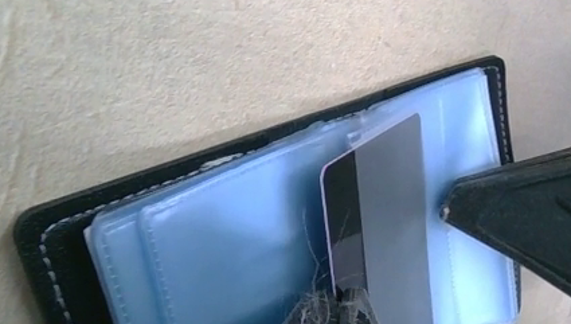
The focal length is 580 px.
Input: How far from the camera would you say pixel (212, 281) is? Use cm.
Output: 12.9 centimetres
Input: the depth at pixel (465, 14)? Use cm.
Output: 18.7 centimetres
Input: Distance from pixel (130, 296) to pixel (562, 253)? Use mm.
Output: 124 millimetres
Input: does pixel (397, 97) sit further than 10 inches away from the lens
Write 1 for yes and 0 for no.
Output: 0
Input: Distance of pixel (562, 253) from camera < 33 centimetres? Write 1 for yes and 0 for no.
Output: 1
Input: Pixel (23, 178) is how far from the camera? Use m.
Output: 0.114 metres
